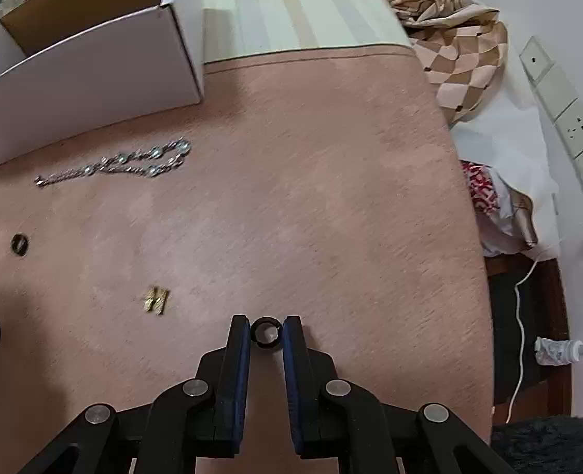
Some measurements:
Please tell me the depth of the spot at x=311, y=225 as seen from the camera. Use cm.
Looks like 14.4 cm.

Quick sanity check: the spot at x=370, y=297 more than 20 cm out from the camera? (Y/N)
N

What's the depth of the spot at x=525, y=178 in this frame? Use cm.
I'd say 40.9 cm.

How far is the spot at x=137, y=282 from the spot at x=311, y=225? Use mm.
Around 85 mm, point to point.

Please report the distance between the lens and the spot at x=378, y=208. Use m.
The depth is 0.147 m.

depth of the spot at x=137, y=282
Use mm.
It's about 135 mm away.

